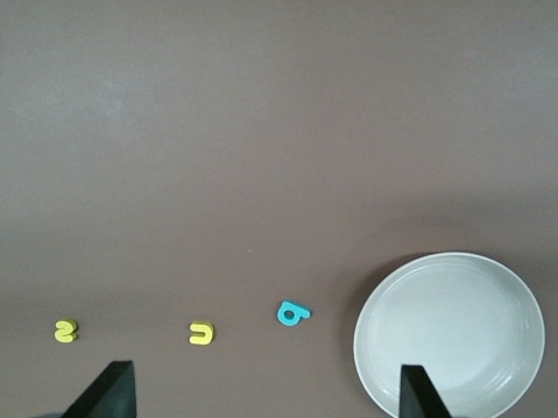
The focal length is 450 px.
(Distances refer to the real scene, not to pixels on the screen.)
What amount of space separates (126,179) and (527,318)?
439 millimetres

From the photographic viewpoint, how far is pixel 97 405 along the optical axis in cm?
12.4

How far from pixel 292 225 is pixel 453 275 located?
0.577 ft

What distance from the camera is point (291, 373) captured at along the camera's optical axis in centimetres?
49.7

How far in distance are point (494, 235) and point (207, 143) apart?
12.24 inches

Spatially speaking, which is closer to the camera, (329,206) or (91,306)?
(329,206)

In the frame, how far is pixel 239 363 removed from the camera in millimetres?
498

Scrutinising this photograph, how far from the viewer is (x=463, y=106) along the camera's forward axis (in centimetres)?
43.9

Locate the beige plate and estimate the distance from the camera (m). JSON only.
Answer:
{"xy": [450, 319], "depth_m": 0.471}

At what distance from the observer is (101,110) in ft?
1.517

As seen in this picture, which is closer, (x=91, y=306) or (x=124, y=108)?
(x=124, y=108)

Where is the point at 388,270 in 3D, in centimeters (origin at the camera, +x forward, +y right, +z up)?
(47.1, 11.6, -6.5)

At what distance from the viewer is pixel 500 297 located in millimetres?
461

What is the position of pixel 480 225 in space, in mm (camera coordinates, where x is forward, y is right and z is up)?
(458, 210, -17)

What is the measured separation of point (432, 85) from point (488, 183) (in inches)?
4.53

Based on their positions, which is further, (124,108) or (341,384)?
(341,384)

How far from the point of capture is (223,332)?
1.620ft

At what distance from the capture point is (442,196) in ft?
1.494
